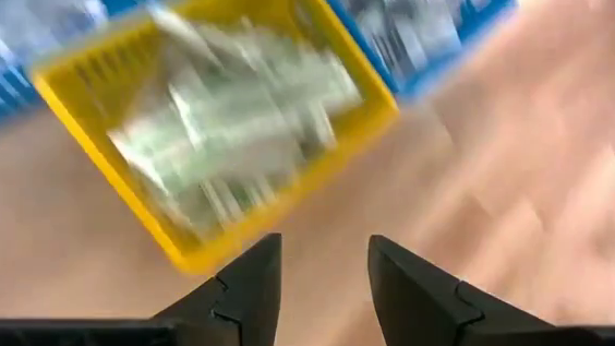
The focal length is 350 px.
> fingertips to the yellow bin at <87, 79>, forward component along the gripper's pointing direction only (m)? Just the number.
0.078
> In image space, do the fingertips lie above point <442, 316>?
yes
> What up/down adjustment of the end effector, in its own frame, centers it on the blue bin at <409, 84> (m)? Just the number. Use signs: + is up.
0.044
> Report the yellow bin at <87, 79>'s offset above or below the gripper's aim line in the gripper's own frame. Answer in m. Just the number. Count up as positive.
0.050
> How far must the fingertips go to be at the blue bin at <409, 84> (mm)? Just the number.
169
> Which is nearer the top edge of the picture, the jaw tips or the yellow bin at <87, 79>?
the yellow bin at <87, 79>
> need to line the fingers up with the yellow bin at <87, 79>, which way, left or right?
left
